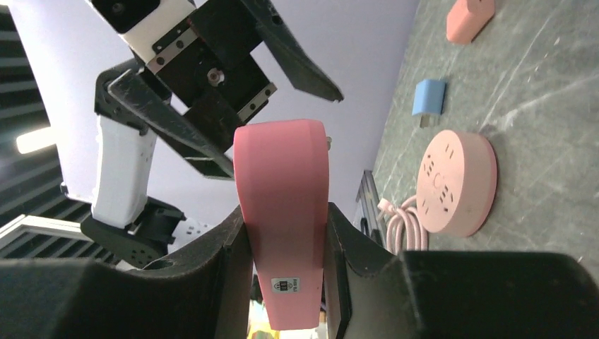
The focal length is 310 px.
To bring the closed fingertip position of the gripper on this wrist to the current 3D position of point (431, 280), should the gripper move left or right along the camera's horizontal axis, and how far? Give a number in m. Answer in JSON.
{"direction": "right", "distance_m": 0.020}

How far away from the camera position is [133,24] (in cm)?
22.6

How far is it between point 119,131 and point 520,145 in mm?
406

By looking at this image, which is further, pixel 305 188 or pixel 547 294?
pixel 305 188

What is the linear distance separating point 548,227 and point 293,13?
0.558 meters

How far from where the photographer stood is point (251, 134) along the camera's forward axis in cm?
10.5

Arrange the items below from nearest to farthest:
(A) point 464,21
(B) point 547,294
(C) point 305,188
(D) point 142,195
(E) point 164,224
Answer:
(B) point 547,294 → (C) point 305,188 → (A) point 464,21 → (D) point 142,195 → (E) point 164,224

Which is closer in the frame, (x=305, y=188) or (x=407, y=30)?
(x=305, y=188)

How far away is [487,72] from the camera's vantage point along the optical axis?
291mm

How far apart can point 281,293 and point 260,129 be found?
85 millimetres

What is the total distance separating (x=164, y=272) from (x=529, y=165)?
0.246m

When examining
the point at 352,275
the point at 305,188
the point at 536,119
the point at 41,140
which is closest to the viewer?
the point at 352,275

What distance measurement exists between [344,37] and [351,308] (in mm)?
625

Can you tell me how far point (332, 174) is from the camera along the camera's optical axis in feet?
2.519

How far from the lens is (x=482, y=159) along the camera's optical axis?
0.832 feet

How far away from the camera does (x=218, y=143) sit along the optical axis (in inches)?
10.75

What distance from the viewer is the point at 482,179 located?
24.9cm

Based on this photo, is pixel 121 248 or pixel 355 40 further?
pixel 355 40

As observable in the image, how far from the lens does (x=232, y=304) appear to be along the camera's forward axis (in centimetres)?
8.8

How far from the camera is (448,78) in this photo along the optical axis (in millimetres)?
377

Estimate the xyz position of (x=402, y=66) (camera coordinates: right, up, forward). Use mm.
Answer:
(190, 198, 593)

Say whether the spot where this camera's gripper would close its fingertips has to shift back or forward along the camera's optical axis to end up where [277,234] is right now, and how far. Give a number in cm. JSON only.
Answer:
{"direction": "back", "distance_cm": 3.1}

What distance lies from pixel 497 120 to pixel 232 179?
23.1 centimetres

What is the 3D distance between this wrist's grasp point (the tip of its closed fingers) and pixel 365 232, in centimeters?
56.9

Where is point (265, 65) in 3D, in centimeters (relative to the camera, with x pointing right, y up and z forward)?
(-8.4, 21.6, 64.2)

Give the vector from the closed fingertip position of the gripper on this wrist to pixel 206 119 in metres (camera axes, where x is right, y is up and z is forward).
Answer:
(-0.079, 0.061, 0.113)

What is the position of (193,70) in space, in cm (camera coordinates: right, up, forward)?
(-9.5, 8.3, 25.8)
